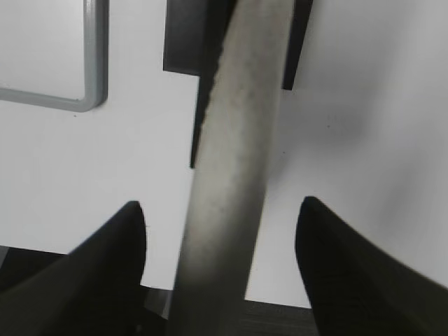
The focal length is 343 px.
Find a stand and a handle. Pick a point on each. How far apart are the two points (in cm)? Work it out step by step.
Stand: at (184, 35), depth ~ 19.2 cm
Handle: at (237, 127), depth ~ 7.5 cm
Difference in the image plane ~ 6.6 cm
Depth difference = 19.2 - 7.5 = 11.7 cm
Straight-line distance = sqrt(difference in the image plane**2 + depth difference**2) = sqrt(6.6**2 + 11.7**2) = 13.4 cm
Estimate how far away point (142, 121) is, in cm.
22.2
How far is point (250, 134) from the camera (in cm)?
7.6
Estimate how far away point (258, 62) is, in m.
0.072
